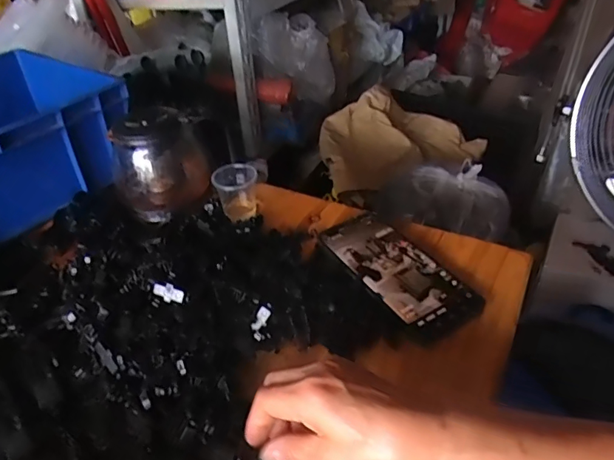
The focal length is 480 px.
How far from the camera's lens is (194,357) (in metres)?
0.372

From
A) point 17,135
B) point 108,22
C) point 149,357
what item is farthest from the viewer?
point 108,22

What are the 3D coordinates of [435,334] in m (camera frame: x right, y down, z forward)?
(0.107, 0.088, 0.403)

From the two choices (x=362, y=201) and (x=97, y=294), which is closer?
(x=97, y=294)

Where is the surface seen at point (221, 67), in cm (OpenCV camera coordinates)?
(-22.3, -42.5, 124.5)

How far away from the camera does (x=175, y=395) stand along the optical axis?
352mm

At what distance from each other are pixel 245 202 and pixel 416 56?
1.925 m

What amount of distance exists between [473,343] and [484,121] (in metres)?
0.992

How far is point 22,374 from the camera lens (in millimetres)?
360

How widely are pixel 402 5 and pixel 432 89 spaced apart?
45.3 cm

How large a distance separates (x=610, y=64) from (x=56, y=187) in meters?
0.805

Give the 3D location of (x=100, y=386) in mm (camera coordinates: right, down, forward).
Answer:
(-152, 115, 353)

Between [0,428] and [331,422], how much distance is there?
0.228 metres

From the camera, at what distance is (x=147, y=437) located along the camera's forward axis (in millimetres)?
328

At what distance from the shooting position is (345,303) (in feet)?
1.385

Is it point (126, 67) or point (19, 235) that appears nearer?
point (19, 235)

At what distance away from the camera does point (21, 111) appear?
2.447 feet

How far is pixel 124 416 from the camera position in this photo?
13.34 inches

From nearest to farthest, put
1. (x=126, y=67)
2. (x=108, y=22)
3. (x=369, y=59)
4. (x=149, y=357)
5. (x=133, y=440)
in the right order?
(x=133, y=440), (x=149, y=357), (x=126, y=67), (x=108, y=22), (x=369, y=59)

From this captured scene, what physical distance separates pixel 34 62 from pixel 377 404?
71.4 centimetres

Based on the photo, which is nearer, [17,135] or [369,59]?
[17,135]

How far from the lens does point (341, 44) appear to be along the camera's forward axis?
1580 millimetres

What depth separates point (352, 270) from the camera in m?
0.461
